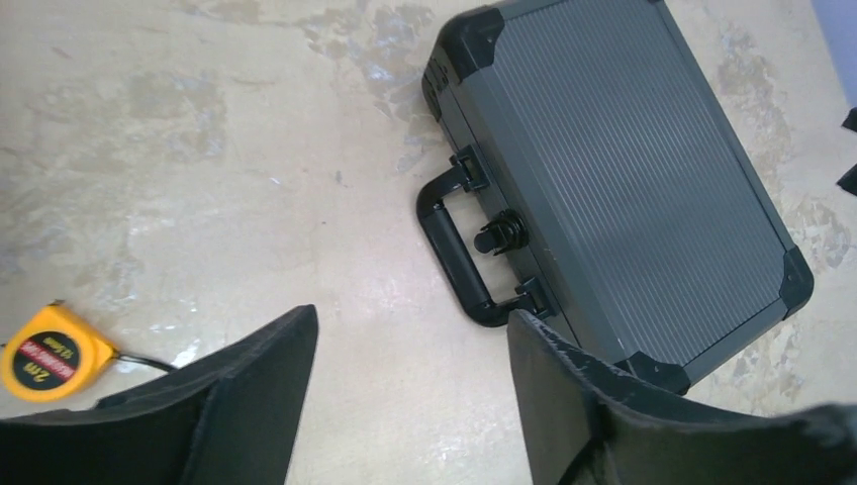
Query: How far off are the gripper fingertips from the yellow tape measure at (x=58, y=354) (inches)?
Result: About 12 in.
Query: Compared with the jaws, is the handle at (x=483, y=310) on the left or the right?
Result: Right.
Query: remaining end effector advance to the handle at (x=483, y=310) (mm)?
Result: About 127 mm.
